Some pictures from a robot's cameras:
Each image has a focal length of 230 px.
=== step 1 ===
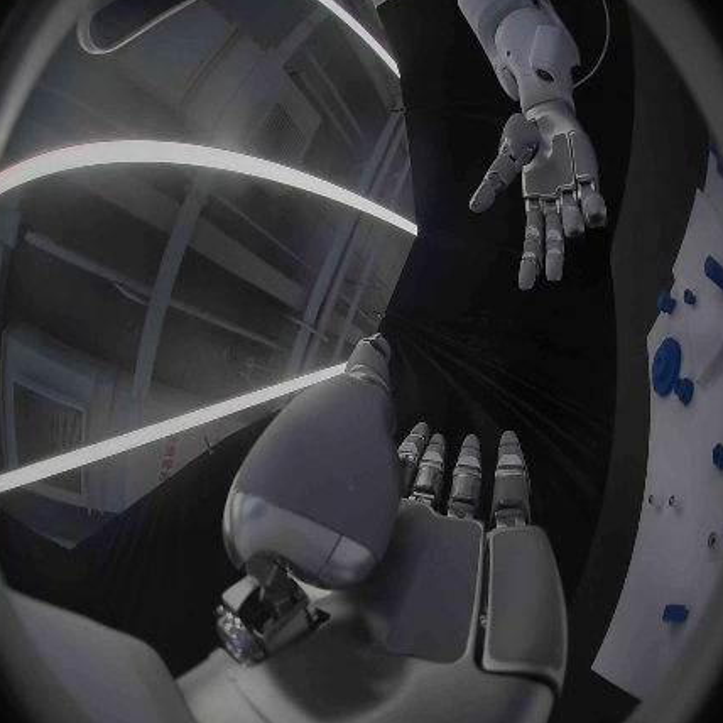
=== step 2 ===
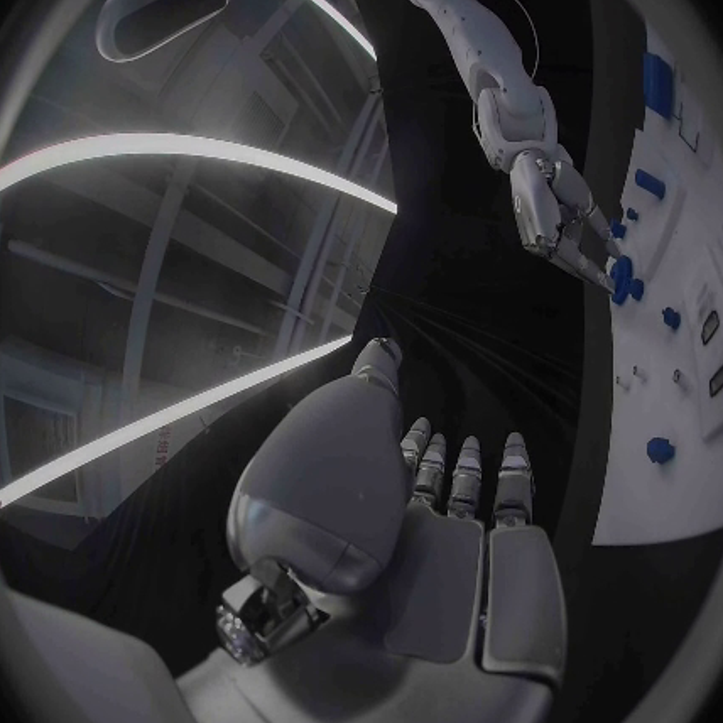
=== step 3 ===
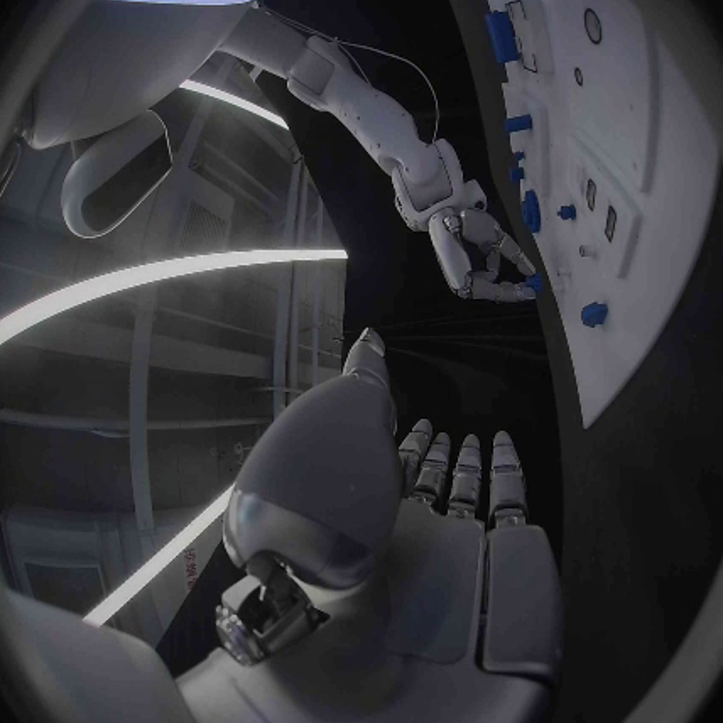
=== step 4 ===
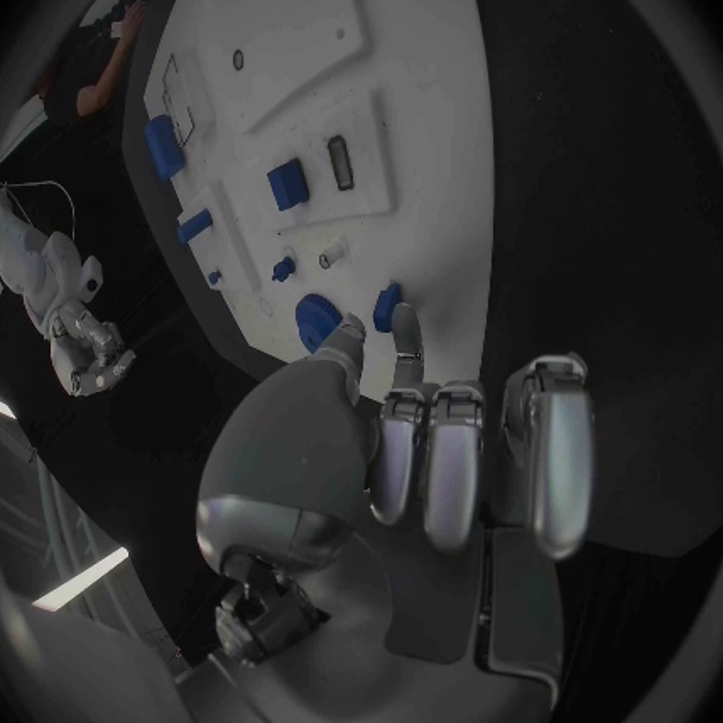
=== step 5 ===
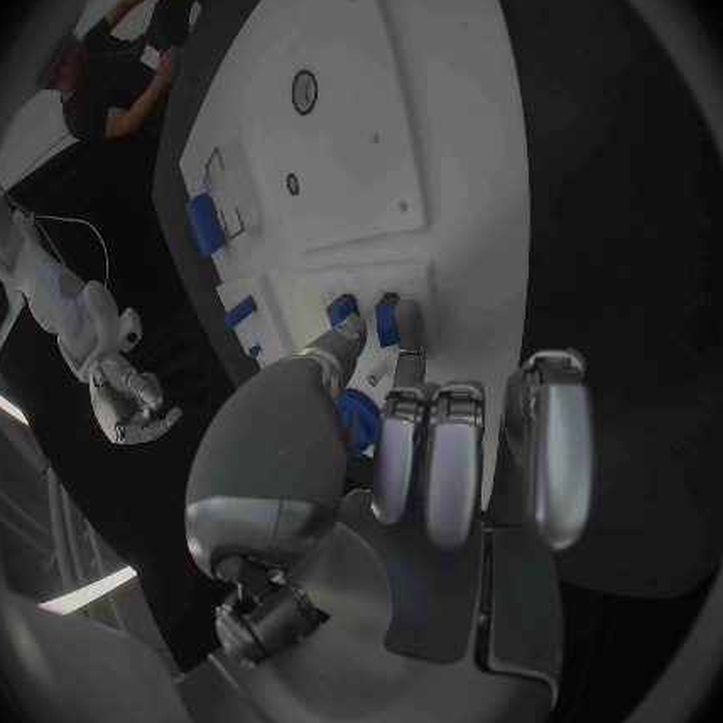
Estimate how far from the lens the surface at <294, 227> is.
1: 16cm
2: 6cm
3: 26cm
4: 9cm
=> 1
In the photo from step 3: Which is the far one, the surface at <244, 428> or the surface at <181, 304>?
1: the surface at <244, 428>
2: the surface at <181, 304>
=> 1
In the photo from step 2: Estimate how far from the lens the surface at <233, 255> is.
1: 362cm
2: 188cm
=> 2
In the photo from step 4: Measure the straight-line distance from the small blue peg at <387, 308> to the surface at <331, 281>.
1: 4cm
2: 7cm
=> 2
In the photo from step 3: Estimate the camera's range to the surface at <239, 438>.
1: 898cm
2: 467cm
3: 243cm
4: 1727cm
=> 3
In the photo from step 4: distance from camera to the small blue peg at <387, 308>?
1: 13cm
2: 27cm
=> 1
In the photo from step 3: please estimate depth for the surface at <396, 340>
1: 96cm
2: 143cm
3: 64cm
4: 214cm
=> 2
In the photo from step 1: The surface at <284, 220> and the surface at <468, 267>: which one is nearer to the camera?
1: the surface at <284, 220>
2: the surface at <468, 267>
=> 2
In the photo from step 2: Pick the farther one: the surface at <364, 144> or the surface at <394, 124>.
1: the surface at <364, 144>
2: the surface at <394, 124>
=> 1
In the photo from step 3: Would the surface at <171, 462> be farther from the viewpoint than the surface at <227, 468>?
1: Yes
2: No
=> 2
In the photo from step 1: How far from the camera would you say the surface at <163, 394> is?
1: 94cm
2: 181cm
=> 2
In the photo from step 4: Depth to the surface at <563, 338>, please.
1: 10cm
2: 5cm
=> 1
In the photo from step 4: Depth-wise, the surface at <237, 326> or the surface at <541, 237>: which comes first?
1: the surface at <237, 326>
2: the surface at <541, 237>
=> 2
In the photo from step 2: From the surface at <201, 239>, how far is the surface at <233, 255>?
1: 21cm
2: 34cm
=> 2
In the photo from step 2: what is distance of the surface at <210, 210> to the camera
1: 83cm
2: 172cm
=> 2
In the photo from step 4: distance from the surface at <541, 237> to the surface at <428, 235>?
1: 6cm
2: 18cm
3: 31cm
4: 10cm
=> 1
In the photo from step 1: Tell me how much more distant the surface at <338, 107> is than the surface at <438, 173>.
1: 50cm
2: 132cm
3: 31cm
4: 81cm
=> 4
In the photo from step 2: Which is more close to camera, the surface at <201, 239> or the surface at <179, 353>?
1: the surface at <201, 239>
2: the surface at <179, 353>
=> 1
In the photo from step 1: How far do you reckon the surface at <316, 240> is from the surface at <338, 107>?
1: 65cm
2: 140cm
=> 2
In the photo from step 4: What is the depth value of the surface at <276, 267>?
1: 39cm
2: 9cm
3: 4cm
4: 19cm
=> 4
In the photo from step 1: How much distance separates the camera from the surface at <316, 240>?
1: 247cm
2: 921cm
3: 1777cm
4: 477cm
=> 1
